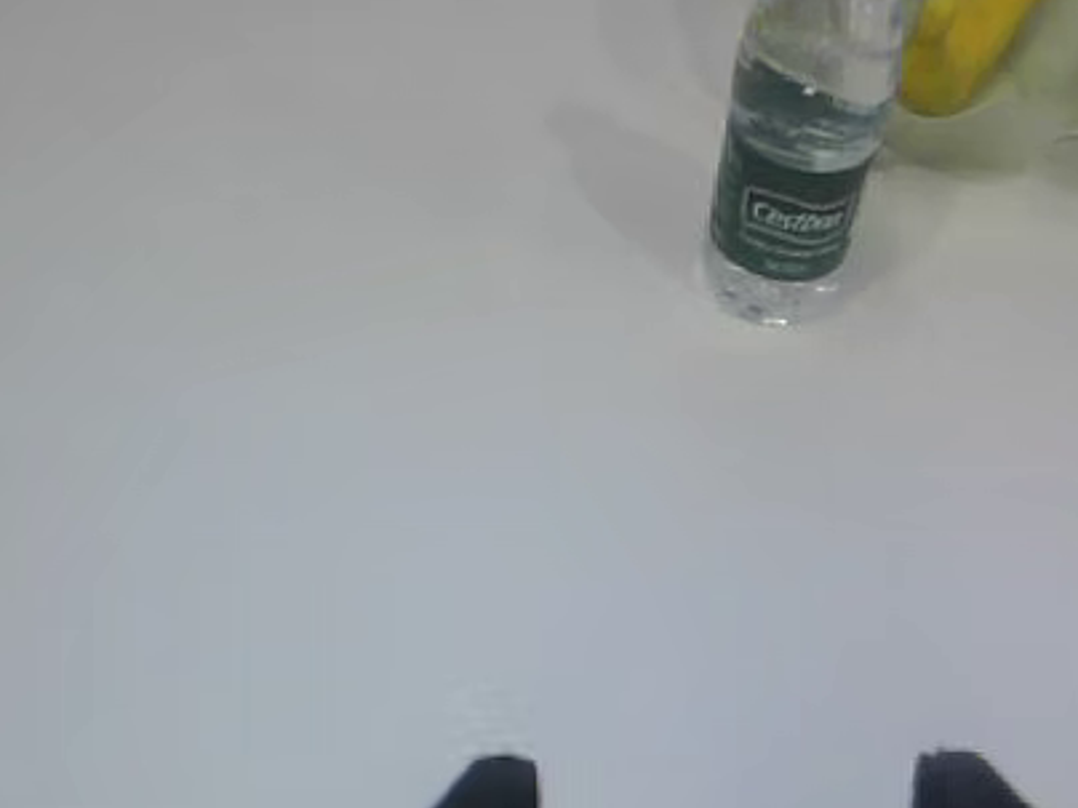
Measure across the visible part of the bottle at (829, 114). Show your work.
True span: about 5.5 cm
Edges: (732, 99), (885, 124)
Apparent span = sqrt((885 - 732)^2 + (124 - 99)^2) = 155 px
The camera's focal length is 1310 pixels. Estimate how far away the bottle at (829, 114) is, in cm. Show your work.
Distance from the camera = focal length * true span / apparent span = 1310 * 5.5 / 155 = 46.5 cm
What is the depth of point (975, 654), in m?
0.446
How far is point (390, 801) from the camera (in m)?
0.385
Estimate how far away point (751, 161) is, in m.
0.478
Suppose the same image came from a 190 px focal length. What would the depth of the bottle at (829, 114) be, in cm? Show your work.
Distance from the camera = focal length * true span / apparent span = 190 * 5.5 / 155 = 6.7 cm
